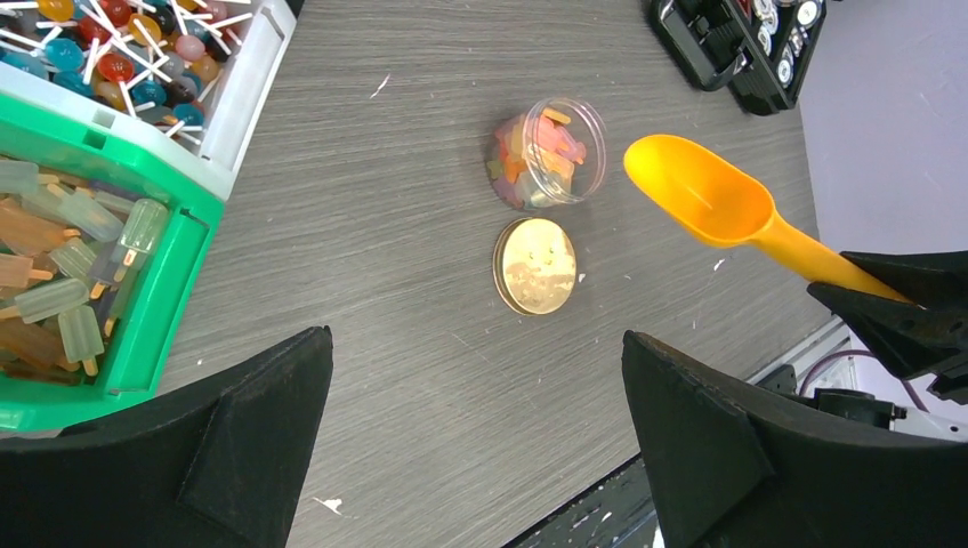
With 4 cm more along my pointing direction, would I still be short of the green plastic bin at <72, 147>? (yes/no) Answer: yes
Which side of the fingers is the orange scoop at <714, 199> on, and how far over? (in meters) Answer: 0.183 m to the right, approximately.
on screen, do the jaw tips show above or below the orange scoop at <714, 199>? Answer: The jaw tips appear below the orange scoop at <714, 199> in the photo.
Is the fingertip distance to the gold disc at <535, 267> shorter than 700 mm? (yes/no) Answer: yes
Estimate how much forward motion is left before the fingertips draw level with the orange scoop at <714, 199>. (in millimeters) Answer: 212 mm more.
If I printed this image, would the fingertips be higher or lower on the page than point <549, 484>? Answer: In the image, the fingertips appear higher than point <549, 484>.
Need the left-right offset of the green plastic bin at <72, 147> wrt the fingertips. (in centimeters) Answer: Maybe 16.6 cm to the left.
